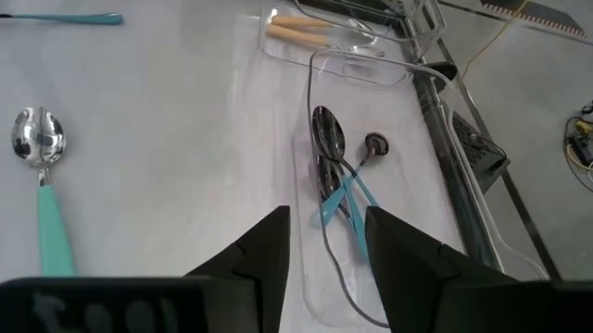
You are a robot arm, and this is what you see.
Input: Sorting the teal handle at (x=54, y=246) and the silver spoon at (x=38, y=133) by pixel row counted from the top, largest first, which ends up first in the list: the teal handle at (x=54, y=246) or the silver spoon at (x=38, y=133)? Return JSON.
Output: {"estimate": "the teal handle"}
Input: If something struck the teal handle at (x=54, y=246) on its right as seen in the photo, would the teal handle at (x=54, y=246) move toward the edge or the middle of the frame? Return JSON.
Output: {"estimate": "the edge"}
Input: To bring the teal handle at (x=54, y=246) and the gripper together by moving only the teal handle at (x=54, y=246), which way should it go in the camera view: right or left? Return JSON.
Output: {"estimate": "right"}
Input: Reading the picture as a north-up map, is the teal handle at (x=54, y=246) further north than the silver spoon at (x=38, y=133)? Return JSON.
Output: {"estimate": "no"}
Input: Suppose the lens faces north horizontally: is the silver spoon at (x=38, y=133) more to the west or east of the image centre? Return JSON.
Output: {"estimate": "west"}
